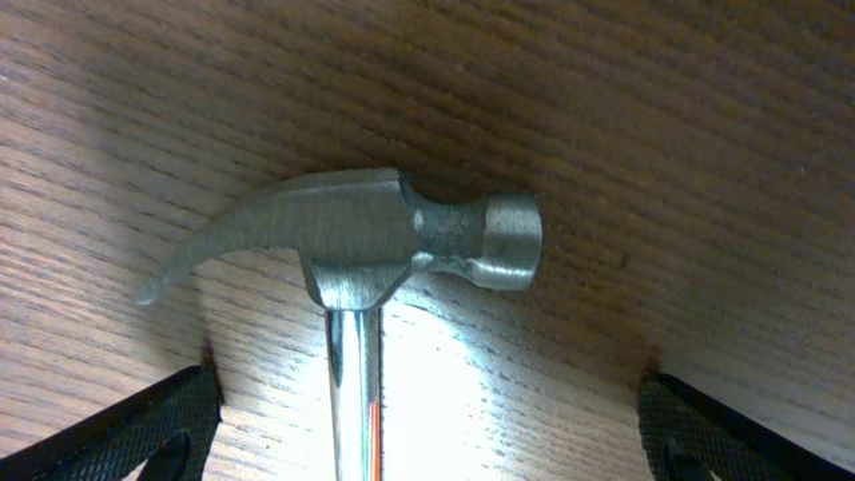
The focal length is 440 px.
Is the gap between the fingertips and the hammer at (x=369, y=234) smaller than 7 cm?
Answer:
yep
